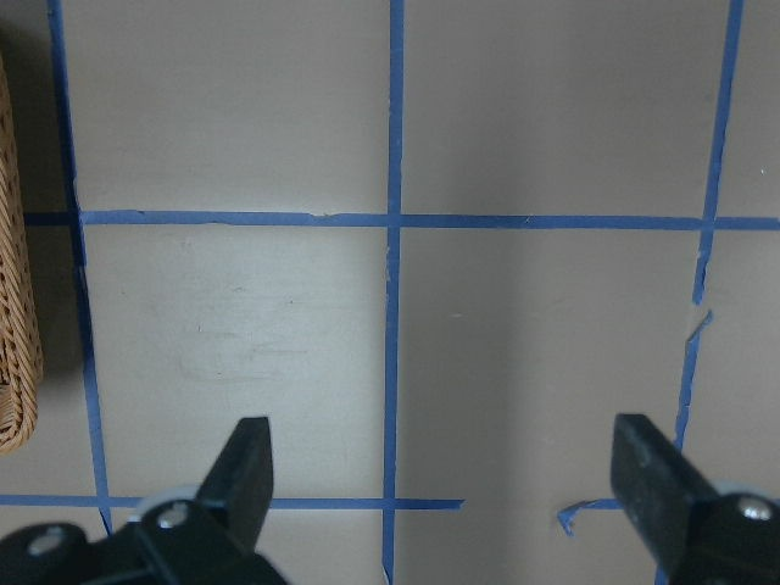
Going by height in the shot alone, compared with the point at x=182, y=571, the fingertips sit higher.
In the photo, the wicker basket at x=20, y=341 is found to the left of the gripper.
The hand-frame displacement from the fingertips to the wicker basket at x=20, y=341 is 27.0 cm left, 4.1 cm down and 21.0 cm forward.
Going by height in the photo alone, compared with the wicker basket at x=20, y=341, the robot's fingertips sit lower.
